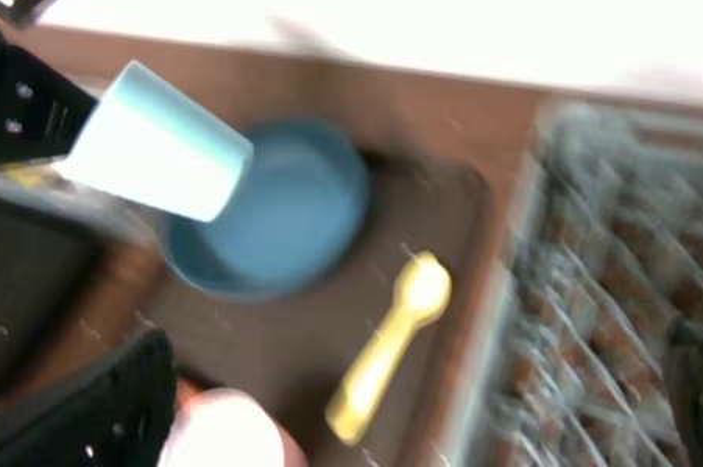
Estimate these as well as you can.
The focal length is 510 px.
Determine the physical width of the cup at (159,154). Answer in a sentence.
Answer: In reality, the cup at (159,154) is 9.0 centimeters wide.
